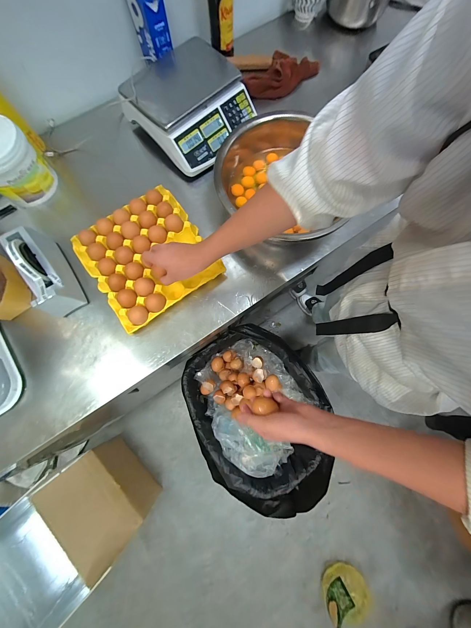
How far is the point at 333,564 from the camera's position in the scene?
130.0cm

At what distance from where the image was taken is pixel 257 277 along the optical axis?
64.3 centimetres

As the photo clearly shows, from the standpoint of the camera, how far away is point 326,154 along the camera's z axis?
27.4 cm

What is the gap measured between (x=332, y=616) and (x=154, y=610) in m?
0.882

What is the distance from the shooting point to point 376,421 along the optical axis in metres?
1.446

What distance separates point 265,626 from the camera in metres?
1.207

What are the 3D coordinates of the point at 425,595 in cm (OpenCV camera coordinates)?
(103.5, 154.0, 131.0)

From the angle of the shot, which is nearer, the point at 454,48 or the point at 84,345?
the point at 454,48

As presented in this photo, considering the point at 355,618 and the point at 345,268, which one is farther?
the point at 355,618

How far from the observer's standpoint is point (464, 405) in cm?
26.9

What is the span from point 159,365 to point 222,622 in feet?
5.099

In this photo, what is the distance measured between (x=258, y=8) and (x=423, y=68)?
134.0 cm

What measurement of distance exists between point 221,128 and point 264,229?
0.493 meters

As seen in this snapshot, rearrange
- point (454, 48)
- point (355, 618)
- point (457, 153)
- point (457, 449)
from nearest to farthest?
point (454, 48), point (457, 153), point (457, 449), point (355, 618)

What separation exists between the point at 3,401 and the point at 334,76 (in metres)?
1.489

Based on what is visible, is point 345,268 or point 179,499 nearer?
point 345,268

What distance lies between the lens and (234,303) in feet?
2.076

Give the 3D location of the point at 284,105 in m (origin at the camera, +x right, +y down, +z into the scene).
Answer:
(0.172, -0.733, 0.842)

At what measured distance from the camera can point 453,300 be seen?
222 millimetres

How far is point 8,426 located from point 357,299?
2.761ft

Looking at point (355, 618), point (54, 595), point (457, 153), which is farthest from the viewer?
point (355, 618)

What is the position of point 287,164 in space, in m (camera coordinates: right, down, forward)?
(0.068, -0.197, 0.315)

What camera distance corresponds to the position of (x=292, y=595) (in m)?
1.248
